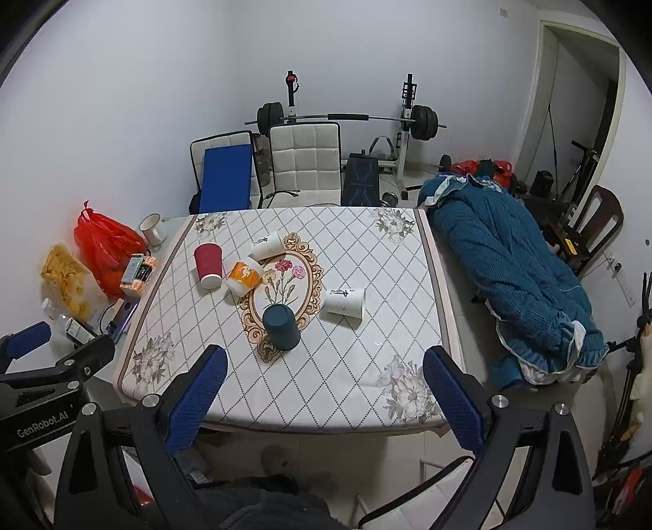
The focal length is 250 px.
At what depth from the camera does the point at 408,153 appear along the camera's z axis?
7.523ft

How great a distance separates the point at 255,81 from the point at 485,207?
2161 mm

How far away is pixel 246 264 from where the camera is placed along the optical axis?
2.024 feet

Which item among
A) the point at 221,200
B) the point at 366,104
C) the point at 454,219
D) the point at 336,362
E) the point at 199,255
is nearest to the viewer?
the point at 336,362

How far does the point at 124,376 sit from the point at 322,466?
89.3cm

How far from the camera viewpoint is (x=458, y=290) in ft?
4.848

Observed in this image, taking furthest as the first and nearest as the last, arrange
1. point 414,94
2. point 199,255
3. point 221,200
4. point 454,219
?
1. point 414,94
2. point 454,219
3. point 221,200
4. point 199,255

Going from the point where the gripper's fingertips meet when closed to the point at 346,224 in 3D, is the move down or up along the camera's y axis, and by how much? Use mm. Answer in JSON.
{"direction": "up", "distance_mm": 206}

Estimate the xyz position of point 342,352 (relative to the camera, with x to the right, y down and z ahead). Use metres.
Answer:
(0.043, 0.167, 0.544)

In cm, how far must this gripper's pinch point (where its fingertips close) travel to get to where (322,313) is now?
48.2

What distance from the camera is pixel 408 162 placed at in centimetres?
238.5

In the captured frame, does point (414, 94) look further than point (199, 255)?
Yes

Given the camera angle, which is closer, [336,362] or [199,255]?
[336,362]

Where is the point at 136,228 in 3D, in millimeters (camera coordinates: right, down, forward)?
(-848, -220, 895)

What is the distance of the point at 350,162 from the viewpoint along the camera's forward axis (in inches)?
83.87

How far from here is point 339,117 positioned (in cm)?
177.2

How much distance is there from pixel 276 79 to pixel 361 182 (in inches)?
48.95

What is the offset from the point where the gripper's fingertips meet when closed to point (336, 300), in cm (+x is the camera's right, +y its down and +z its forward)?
(2.9, 1.7, 43.6)

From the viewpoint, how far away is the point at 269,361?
53.6cm

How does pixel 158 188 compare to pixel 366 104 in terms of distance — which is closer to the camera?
pixel 158 188

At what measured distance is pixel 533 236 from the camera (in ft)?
3.907

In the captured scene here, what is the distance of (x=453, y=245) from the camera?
1.442 meters

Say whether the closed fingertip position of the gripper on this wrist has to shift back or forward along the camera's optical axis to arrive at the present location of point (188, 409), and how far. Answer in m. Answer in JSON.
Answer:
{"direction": "back", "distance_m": 0.051}

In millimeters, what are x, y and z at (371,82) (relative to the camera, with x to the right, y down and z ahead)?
(424, -1731, 1712)

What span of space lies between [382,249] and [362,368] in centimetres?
36.6

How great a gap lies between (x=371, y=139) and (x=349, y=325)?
2198 mm

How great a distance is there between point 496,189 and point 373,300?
1.847 meters
